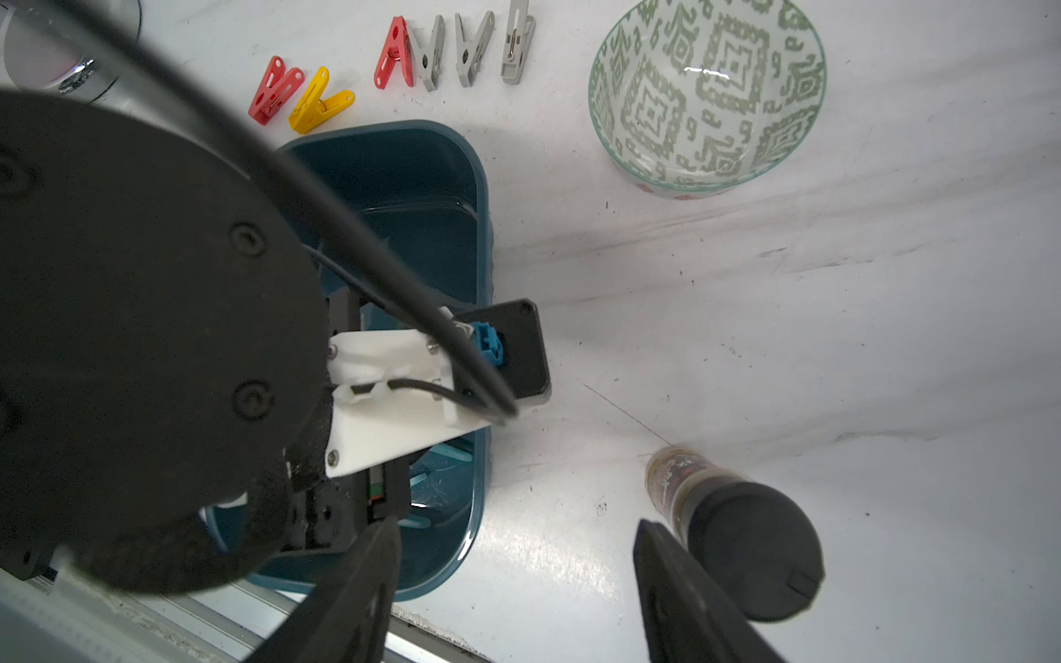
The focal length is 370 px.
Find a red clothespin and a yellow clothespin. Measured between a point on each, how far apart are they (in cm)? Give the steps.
Red clothespin: at (278, 86), depth ≈ 32.4 cm
Yellow clothespin: at (315, 111), depth ≈ 31.2 cm
Offset across the image ≈ 4.7 cm
Depth offset = 32.4 − 31.2 = 1.2 cm
Total distance = √(offset across the image² + depth offset²) = √(4.7² + 1.2²) = 4.9 cm
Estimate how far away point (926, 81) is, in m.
0.23
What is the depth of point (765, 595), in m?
0.12
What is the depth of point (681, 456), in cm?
20.6
